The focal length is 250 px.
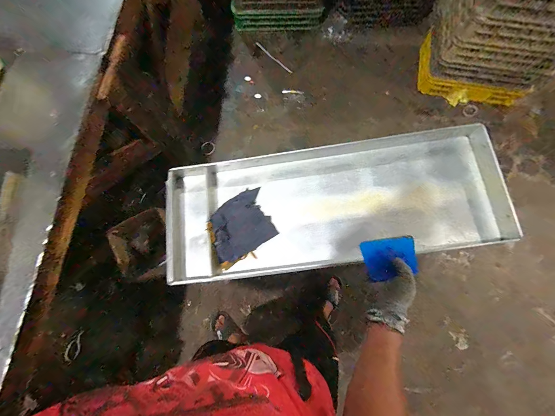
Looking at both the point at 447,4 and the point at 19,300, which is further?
the point at 447,4

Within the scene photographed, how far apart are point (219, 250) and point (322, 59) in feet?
5.77

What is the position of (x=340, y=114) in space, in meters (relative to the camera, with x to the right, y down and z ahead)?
(0.509, -0.752, 2.051)

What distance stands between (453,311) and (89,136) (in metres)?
1.88

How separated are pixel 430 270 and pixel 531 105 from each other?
1571 millimetres

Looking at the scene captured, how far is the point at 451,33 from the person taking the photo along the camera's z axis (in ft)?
4.87

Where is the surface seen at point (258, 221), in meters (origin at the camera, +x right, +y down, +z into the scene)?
(-0.060, 0.043, 0.794)

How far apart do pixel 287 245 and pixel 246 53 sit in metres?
1.55

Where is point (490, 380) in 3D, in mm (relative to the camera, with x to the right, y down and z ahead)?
(1145, 926, 1367)

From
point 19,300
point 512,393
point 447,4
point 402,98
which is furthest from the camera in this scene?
point 402,98

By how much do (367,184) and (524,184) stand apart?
1.89 m

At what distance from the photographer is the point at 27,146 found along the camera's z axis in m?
0.69

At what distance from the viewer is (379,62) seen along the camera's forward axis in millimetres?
1890

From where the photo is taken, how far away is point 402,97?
184.5cm

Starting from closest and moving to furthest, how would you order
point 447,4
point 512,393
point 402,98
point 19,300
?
point 19,300, point 512,393, point 447,4, point 402,98

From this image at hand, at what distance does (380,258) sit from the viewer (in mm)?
574

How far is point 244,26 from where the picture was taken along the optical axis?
1744 millimetres

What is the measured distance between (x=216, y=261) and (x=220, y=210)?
0.514 feet

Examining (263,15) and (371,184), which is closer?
(371,184)

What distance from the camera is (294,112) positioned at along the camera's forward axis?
68.33 inches

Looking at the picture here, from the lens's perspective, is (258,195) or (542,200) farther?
(542,200)

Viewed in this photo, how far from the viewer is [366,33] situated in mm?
1842

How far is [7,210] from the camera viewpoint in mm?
668
